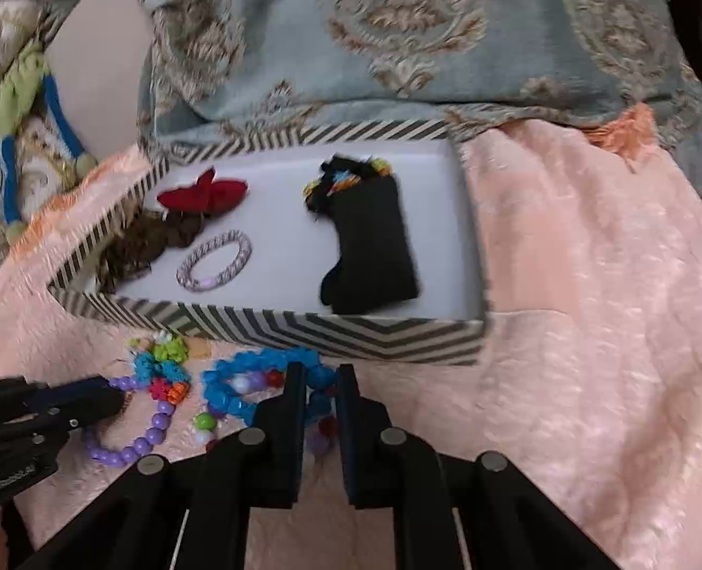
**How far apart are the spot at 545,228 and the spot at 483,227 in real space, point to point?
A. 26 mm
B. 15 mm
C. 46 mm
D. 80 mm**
C

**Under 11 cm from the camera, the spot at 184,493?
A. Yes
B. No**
A

